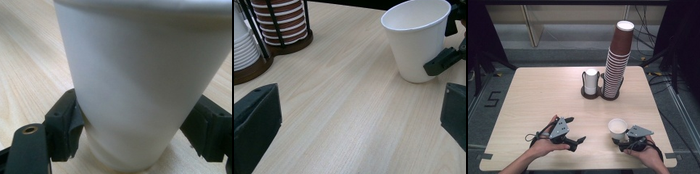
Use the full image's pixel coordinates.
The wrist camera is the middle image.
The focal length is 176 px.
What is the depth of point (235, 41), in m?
0.256
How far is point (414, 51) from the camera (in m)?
0.211
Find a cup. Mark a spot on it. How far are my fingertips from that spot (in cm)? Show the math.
Where the fingertips would meet: at (361, 88), depth ≈ 11.4 cm
Cup: at (418, 36), depth ≈ 19.6 cm
Forward = object depth − fingertip depth = 19.6 − 11.4 = 8.2 cm
Right of the fingertips ≈ 7.0 cm
Down from the fingertips ≈ -5.2 cm
Total distance = √(forward² + right² + down²) = √(8.2² + 7.0² + (-5.2)²) = 12.0 cm
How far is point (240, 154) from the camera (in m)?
0.061
